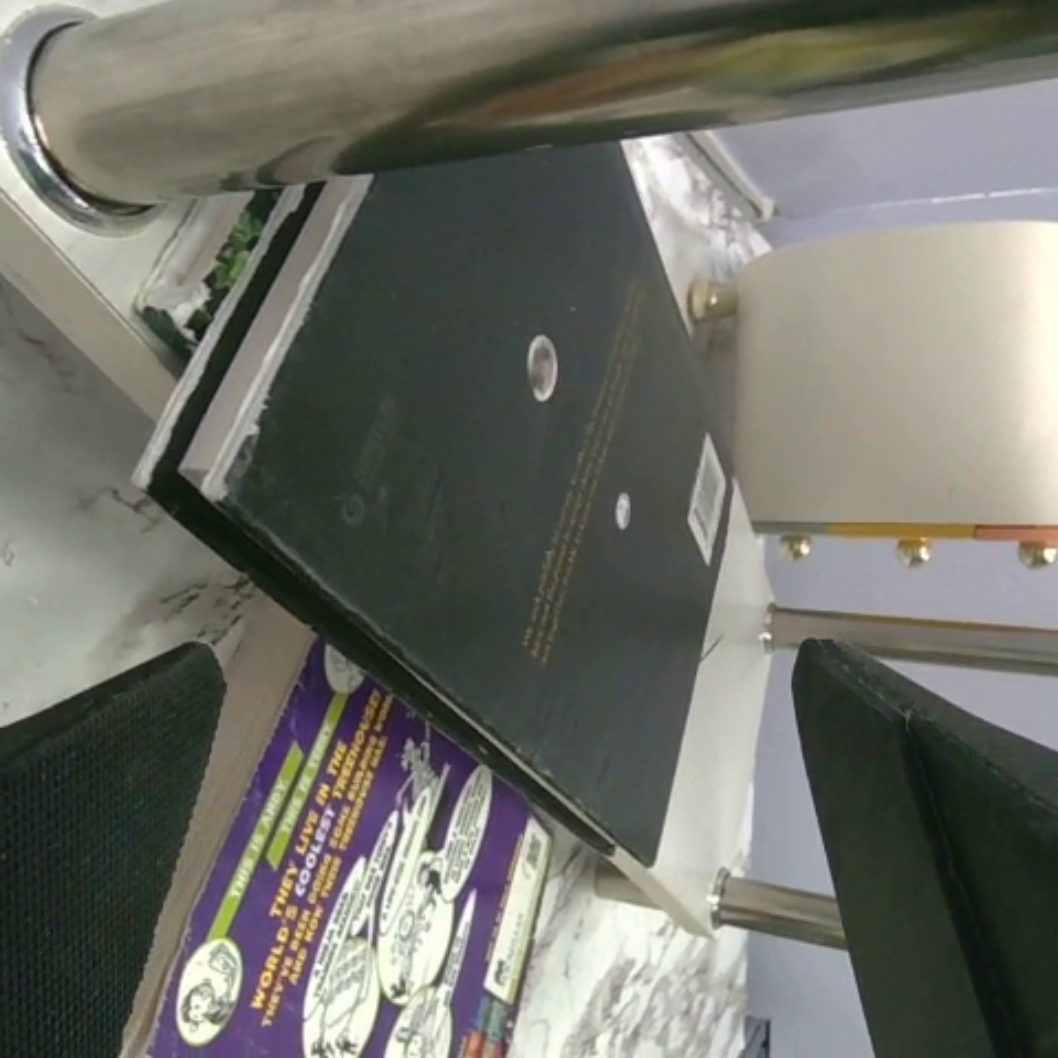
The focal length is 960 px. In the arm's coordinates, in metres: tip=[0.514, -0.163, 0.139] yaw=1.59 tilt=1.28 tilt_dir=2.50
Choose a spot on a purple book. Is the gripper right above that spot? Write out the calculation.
Purple book: pixel (364, 909)
Going straight down, the gripper lands at: (355, 650)
Error right in the picture ≈ 0.099 m
Error up in the picture ≈ -0.093 m
Picture right, in the arm's axes = (cos(yaw), sin(yaw)) = (cos(1.59), sin(1.59)) = (-0.019, 1.000)
Picture up, in the arm's axes = (-sin(yaw), cos(yaw)) = (-1.000, -0.019)
Move = error right * picture right + error up * picture up = 0.099 * (-0.019, 1.000) + (-0.093) * (-1.000, -0.019) = (0.091, 0.101) m
Target = tip + move = (0.514, -0.163) + (0.091, 0.101) = (0.605, -0.062) m
Distance to move = sqrt(0.091^2 + 0.101^2) = 0.136 m
Lined up (within 0.02 m)? 0.136 >= 0.02, so no
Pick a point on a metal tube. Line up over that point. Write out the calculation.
Metal tube: pixel (1039, 651)
Going straight down, the gripper lands at: (355, 650)
Error right in the picture ≈ 0.431 m
Error up in the picture ≈ -0.045 m
Picture right, in the arm's axes = (cos(yaw), sin(yaw)) = (cos(1.59), sin(1.59)) = (-0.019, 1.000)
Picture up, in the arm's axes = (-sin(yaw), cos(yaw)) = (-1.000, -0.019)
Move = error right * picture right + error up * picture up = 0.431 * (-0.019, 1.000) + (-0.045) * (-1.000, -0.019) = (0.037, 0.432) m
Target = tip + move = (0.514, -0.163) + (0.037, 0.432) = (0.551, 0.269) m
Distance to move = sqrt(0.037^2 + 0.432^2) = 0.434 m
Already lined up (within 0.02 m)? 0.434 >= 0.02, so no
